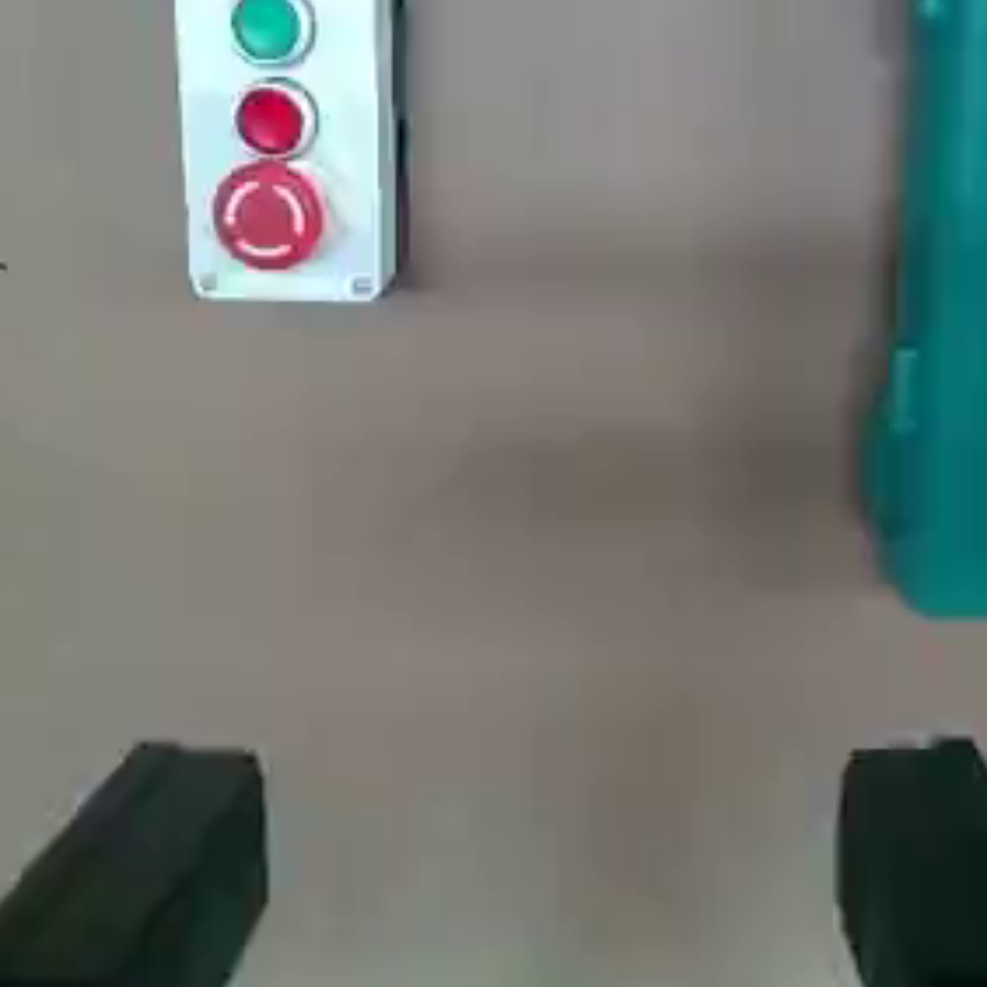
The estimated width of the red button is 3.8 centimetres.
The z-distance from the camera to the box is 47.6 centimetres.
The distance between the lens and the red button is 47.9 centimetres.
